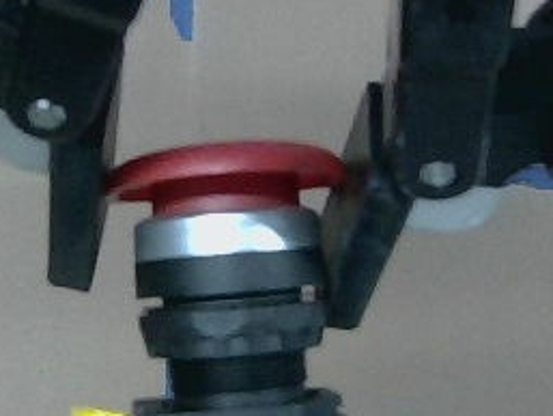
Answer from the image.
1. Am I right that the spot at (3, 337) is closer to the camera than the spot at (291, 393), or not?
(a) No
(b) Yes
a
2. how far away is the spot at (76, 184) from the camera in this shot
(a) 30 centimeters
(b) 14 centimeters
b
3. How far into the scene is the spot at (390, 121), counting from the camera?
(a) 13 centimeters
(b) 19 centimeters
a
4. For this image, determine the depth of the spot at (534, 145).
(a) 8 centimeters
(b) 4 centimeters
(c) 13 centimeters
c
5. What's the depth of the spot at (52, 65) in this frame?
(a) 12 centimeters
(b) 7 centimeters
a
